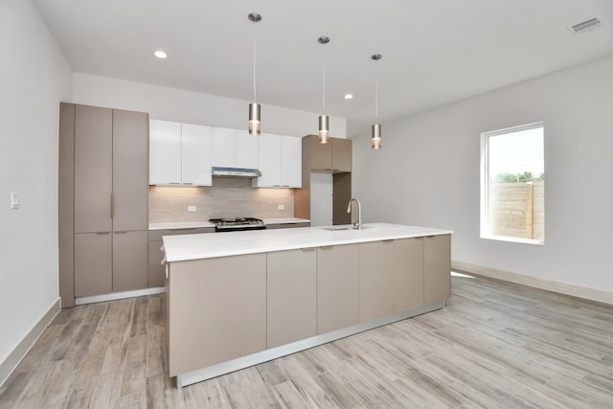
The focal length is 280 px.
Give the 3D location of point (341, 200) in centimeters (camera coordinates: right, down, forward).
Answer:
(71, -8, 563)

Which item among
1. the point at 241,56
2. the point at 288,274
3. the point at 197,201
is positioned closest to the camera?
the point at 288,274

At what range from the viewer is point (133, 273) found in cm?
350

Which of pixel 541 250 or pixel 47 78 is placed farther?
pixel 541 250

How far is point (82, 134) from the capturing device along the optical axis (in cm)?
325

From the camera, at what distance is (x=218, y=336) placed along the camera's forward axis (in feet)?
6.22

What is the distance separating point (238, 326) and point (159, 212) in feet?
9.60

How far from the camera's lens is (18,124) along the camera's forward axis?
2.18 m

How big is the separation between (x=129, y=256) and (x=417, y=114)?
17.9ft

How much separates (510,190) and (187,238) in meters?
4.58

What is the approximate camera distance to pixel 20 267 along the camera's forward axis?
7.29 feet

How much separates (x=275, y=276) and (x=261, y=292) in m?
0.15

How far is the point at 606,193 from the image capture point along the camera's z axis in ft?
10.7

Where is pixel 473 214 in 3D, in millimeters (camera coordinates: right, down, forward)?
(2772, 159, 4609)

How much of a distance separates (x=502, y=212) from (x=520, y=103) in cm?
161

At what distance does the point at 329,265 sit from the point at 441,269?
59.3 inches

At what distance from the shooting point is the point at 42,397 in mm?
1731

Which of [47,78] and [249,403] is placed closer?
[249,403]

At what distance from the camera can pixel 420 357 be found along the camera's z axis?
218cm

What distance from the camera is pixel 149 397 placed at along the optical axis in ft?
5.67

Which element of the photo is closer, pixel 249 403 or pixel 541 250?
pixel 249 403

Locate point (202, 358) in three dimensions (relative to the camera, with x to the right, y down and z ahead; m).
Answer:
(-0.69, 1.02, 1.84)

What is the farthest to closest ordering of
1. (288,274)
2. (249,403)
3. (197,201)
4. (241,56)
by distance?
(197,201), (241,56), (288,274), (249,403)
